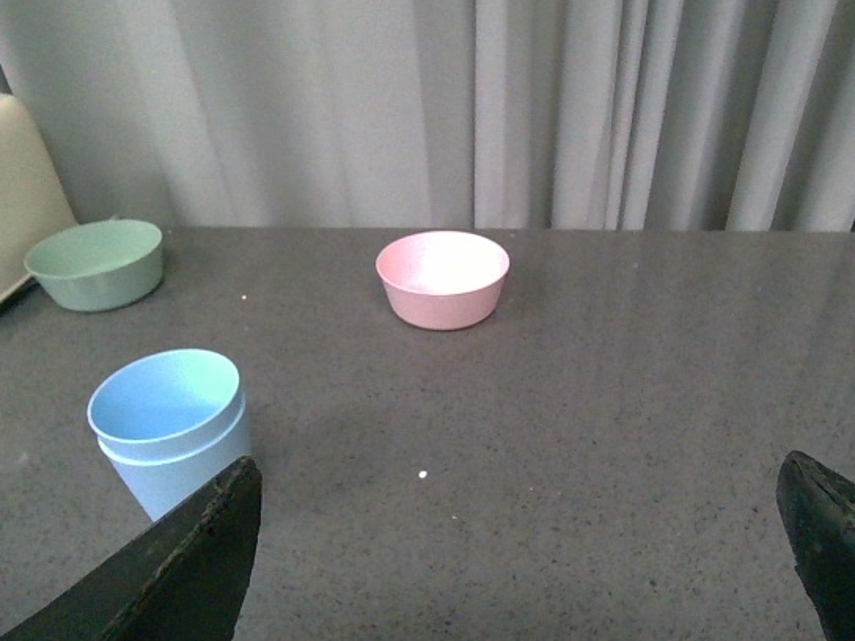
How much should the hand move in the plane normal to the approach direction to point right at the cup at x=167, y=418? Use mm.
left by 189 millimetres; down by 165 millimetres

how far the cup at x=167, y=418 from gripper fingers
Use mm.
335 millimetres

